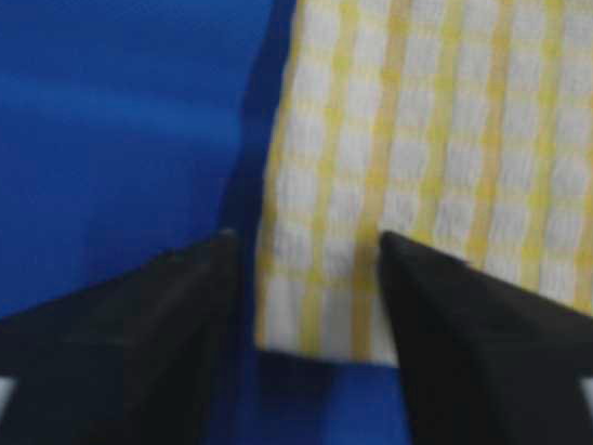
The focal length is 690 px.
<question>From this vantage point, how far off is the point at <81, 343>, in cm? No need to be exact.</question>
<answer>10 cm</answer>
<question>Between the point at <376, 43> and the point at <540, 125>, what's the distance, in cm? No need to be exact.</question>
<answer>5 cm</answer>
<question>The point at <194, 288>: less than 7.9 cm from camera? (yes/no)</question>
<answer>No</answer>
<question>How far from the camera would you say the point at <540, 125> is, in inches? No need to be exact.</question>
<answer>7 in</answer>
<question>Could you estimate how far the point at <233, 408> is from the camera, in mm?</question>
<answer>176 mm</answer>
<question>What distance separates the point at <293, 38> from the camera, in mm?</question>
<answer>176 mm</answer>
